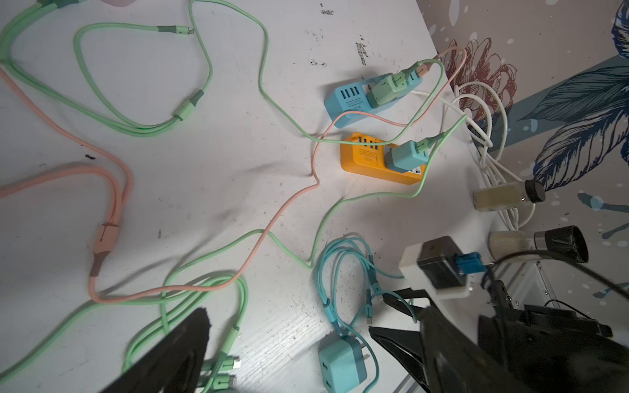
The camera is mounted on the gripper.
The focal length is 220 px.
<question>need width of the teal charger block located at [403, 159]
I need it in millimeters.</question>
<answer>approx. 46 millimeters</answer>
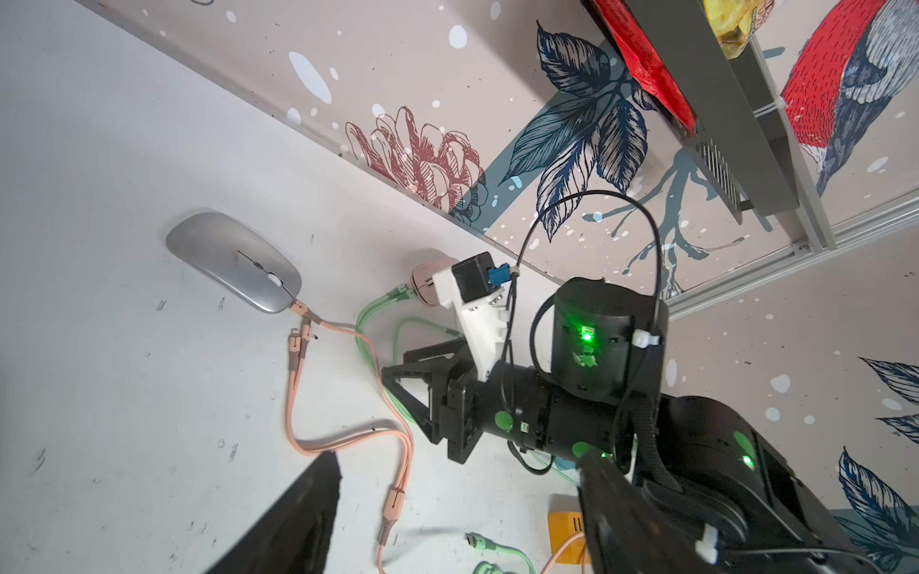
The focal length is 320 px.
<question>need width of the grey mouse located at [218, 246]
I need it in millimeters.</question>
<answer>approx. 57 millimeters</answer>
